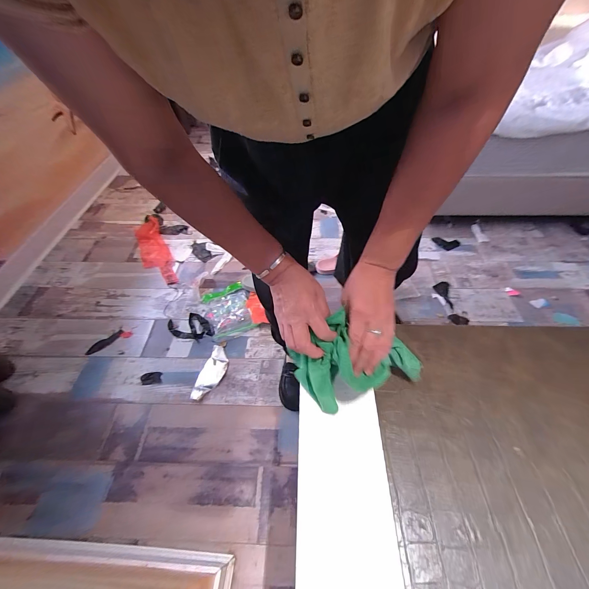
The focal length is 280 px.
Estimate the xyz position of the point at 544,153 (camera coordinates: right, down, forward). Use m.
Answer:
(1.020, -0.577, 1.135)

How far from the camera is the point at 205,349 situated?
1028mm

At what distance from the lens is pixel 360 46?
0.184 metres

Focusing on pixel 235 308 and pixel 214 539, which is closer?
pixel 214 539

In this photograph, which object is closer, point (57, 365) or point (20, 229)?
point (57, 365)

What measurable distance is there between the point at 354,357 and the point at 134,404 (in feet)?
2.692

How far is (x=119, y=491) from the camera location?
0.752 metres

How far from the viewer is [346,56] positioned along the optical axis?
0.621 ft

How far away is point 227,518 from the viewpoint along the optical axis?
2.324 feet

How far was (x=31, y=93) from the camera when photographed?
4.246 feet

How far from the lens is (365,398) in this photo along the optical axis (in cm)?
43.8

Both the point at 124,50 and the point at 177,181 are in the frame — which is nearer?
the point at 124,50

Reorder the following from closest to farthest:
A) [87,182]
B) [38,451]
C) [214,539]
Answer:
[214,539]
[38,451]
[87,182]

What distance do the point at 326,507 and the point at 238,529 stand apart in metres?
0.501

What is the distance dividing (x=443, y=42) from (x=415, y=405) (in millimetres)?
436

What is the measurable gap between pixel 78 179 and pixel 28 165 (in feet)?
0.699

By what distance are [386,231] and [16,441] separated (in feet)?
3.976

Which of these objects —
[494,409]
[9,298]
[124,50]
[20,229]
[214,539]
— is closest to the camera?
[124,50]

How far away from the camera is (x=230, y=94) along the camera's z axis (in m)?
0.223

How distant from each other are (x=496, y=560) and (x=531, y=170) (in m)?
1.416

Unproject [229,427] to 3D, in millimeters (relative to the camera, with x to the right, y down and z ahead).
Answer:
(-205, 419, 879)

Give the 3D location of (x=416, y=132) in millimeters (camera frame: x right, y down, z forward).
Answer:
(138, -183, 313)

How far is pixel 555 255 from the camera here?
1290 millimetres
